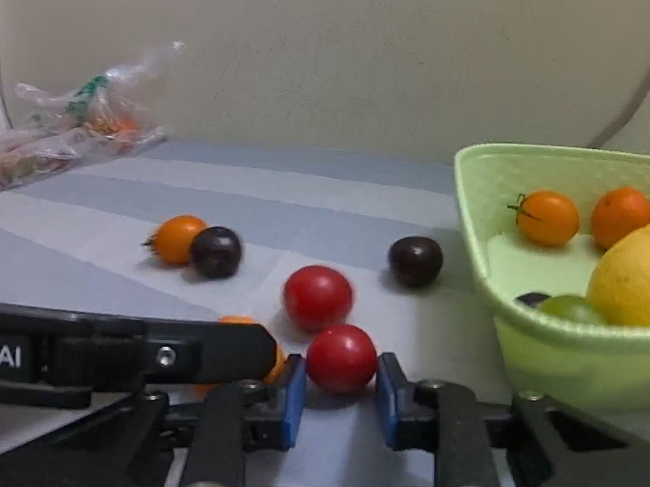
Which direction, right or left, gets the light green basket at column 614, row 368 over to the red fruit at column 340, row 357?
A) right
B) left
B) left
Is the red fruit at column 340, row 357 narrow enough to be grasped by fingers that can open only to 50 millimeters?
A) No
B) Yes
B) Yes
